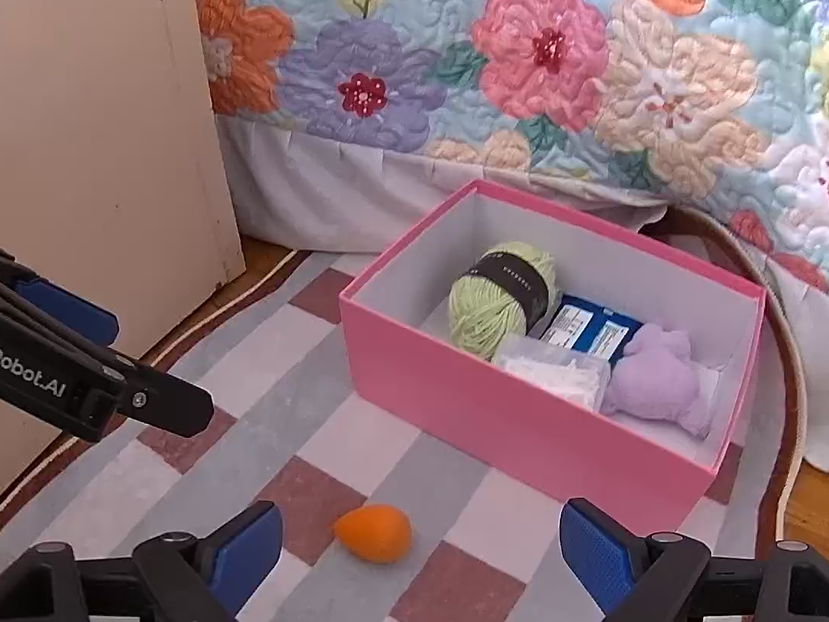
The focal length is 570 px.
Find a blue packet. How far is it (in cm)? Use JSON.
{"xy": [590, 328], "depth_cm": 49.7}
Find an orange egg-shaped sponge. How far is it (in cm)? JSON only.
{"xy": [376, 532], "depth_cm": 36.0}
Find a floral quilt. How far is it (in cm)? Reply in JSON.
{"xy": [794, 44], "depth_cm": 28.8}
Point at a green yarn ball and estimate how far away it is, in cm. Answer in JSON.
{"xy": [483, 314], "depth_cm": 45.6}
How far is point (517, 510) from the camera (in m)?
0.407
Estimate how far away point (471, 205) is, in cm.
51.9
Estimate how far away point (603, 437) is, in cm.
33.3
